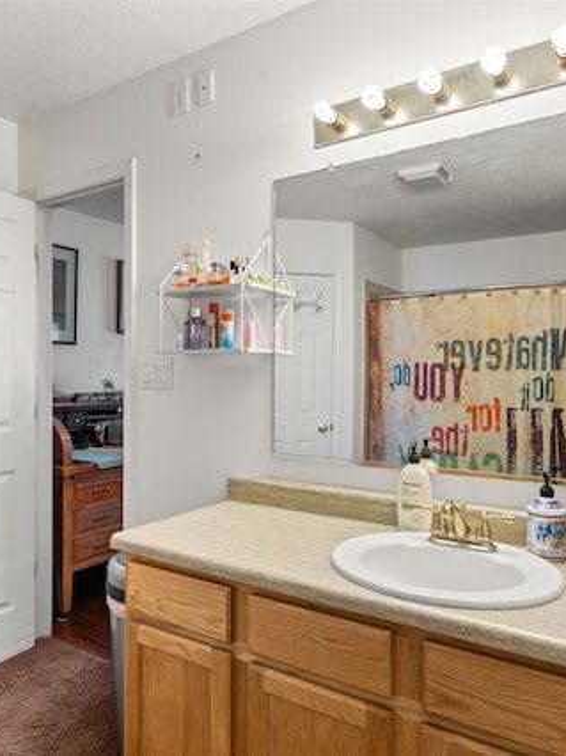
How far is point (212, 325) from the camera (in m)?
2.05
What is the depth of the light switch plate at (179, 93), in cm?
223.7
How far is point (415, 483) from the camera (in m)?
1.62
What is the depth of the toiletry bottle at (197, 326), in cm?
205.7
